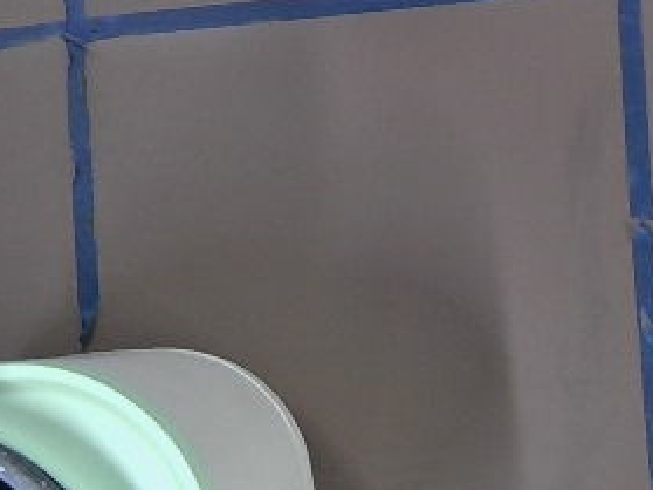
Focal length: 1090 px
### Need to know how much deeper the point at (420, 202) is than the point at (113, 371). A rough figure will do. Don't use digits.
Twelve centimetres

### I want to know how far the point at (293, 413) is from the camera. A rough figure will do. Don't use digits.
Forty-eight centimetres

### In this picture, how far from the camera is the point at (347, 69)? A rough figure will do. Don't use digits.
Forty-eight centimetres

